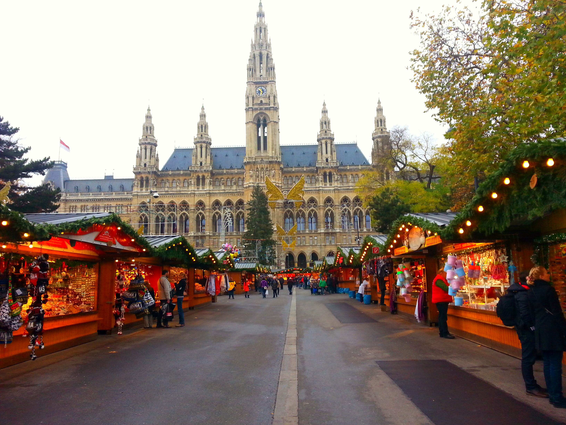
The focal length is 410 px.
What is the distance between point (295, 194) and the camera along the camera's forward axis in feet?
112

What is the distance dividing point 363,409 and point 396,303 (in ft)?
37.5

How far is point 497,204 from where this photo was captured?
666 cm

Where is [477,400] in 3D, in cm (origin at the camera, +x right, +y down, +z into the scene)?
(238, 230, 506)

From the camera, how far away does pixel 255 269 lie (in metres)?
43.9

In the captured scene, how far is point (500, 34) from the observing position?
11.9m

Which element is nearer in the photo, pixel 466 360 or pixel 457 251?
pixel 466 360

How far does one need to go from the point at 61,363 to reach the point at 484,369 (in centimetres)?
729

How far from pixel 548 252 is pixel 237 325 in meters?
9.06

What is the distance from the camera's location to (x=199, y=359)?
25.9 feet

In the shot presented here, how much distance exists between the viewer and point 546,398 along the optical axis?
5015mm

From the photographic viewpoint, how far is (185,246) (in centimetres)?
1589

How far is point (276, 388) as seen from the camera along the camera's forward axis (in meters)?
5.80

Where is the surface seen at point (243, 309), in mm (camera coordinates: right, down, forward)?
(-1900, 4636, 19815)

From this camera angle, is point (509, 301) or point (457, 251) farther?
point (457, 251)

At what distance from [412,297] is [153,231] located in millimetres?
39774

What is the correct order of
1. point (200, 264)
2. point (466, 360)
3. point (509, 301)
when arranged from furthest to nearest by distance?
point (200, 264) → point (466, 360) → point (509, 301)

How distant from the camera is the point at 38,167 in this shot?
27319mm

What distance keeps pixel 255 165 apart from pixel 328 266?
3686cm

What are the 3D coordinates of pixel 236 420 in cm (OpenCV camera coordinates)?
(-51, 229, 456)

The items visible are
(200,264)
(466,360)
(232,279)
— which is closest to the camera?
(466,360)

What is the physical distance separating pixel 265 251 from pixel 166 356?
5218 cm
